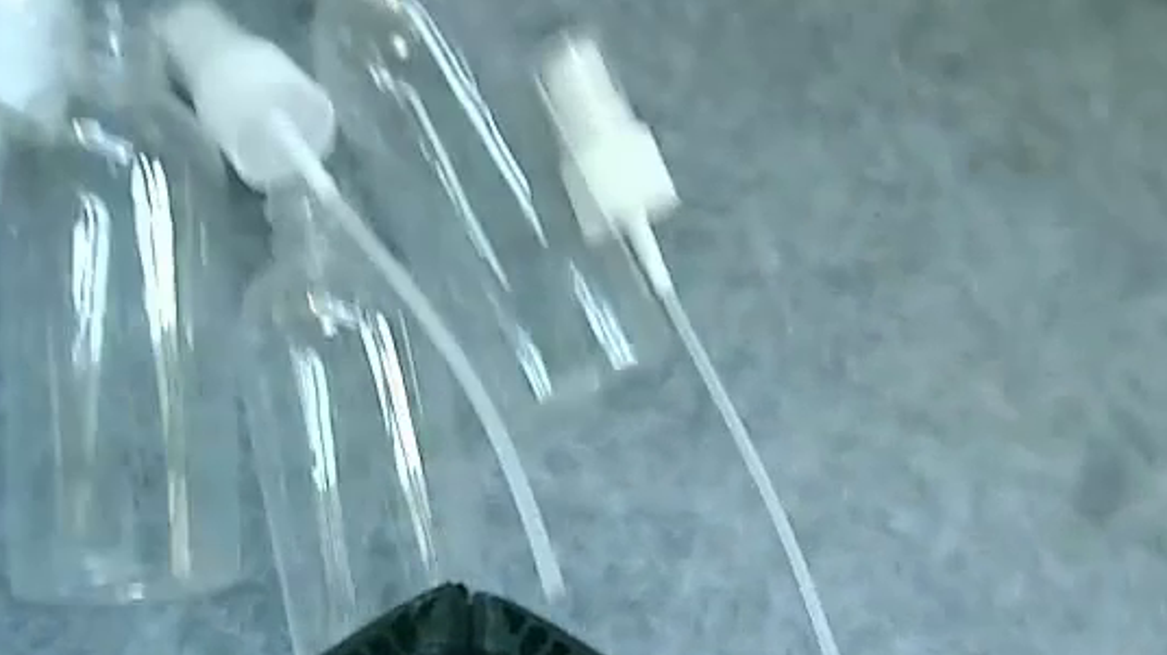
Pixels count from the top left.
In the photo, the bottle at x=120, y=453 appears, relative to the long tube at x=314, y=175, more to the left.
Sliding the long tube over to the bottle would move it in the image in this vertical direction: down.
